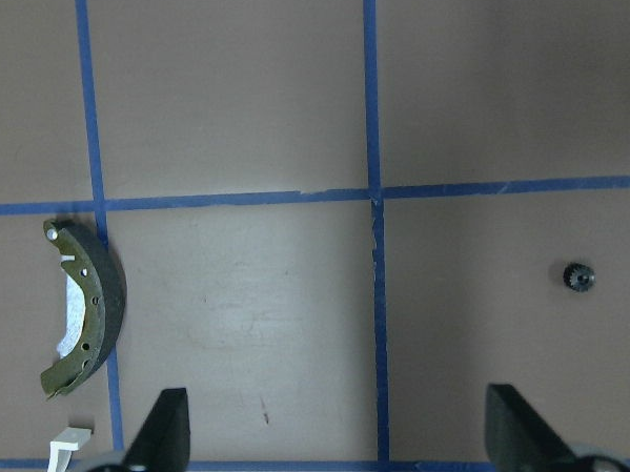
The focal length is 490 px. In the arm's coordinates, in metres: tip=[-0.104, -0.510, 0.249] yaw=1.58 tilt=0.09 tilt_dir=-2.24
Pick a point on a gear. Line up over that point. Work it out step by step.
Gear: at (580, 276)
Where the gripper would land: (334, 271)
Offset right in the image ≈ 0.200 m
Offset up in the image ≈ -0.006 m
Image right, in the arm's axes = (cos(yaw), sin(yaw)) = (cos(1.58), sin(1.58)) = (-0.009, 1.000)
Image up, in the arm's axes = (-sin(yaw), cos(yaw)) = (-1.000, -0.009)
Move = offset right * image right + offset up * image up = 0.200 * (-0.009, 1.000) + (-0.006) * (-1.000, -0.009) = (0.004, 0.200) m
New position = tip + move = (-0.104, -0.510) + (0.004, 0.200) = (-0.100, -0.310) m
Length of the move = sqrt(0.004^2 + 0.200^2) = 0.200 m
Lined up before the move (within 0.02 m)? 0.200 >= 0.02, so no
